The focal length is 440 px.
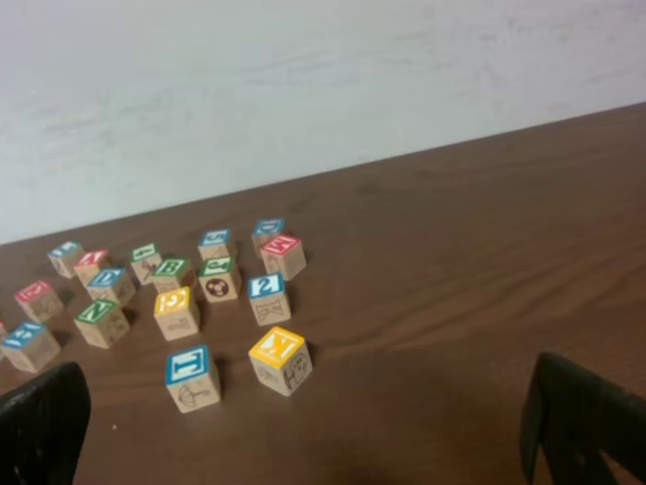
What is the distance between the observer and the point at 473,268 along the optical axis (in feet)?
1.25

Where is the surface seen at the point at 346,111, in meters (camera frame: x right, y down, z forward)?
(0.031, -0.175, 0.584)

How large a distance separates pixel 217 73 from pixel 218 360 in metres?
0.37

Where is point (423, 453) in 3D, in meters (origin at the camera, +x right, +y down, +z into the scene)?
(0.057, 0.120, 0.252)

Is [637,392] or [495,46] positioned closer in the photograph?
[637,392]

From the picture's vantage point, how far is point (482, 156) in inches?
22.39

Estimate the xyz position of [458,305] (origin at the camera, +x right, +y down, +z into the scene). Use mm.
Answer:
(106, 49, 348)

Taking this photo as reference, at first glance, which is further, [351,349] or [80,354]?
[80,354]

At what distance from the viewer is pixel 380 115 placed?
0.59 metres

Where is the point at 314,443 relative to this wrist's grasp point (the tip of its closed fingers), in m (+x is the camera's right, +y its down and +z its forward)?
(0.000, 0.089, 0.173)

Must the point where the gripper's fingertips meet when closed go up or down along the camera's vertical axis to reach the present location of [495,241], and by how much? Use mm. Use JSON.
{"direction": "up", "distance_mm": 35}

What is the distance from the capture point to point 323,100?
57.3 centimetres

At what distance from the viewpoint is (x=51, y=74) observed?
1.690 ft

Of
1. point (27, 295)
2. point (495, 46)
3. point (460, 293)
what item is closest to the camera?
point (460, 293)

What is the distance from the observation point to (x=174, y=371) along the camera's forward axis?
297 mm

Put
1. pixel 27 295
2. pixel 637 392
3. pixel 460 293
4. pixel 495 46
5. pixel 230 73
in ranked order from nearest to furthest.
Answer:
pixel 637 392, pixel 460 293, pixel 27 295, pixel 230 73, pixel 495 46

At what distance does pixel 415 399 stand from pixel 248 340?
5.60 inches

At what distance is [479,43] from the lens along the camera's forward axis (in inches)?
22.43

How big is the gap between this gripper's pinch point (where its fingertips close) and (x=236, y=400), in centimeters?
23.2

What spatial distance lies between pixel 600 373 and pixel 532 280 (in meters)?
0.10

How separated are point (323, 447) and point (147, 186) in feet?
1.52

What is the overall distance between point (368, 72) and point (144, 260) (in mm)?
361

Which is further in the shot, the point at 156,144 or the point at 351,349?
the point at 156,144

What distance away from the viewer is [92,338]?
14.80 inches

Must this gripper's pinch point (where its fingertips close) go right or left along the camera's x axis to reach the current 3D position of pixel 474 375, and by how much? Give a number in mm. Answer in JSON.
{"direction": "right", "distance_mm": 104}

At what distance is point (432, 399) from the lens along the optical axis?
0.28 metres

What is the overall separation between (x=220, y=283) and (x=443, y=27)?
1.391ft
